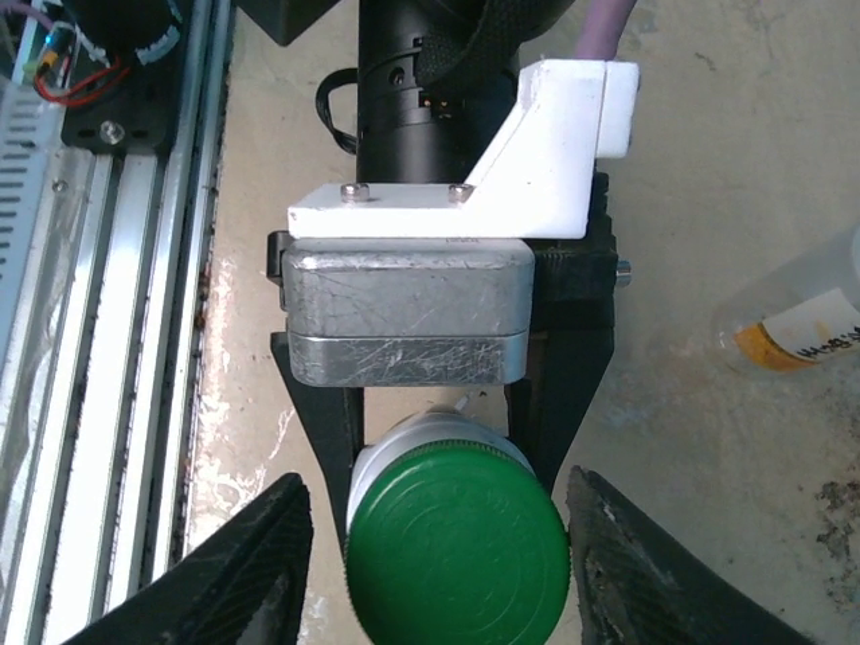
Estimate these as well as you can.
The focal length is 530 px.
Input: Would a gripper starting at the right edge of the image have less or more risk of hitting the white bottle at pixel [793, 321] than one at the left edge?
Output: more
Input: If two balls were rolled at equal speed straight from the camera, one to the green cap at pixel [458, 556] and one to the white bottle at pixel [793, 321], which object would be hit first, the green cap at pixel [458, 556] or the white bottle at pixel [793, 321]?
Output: the green cap
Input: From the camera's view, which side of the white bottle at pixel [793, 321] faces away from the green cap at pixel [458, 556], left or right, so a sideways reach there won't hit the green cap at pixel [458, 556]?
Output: right
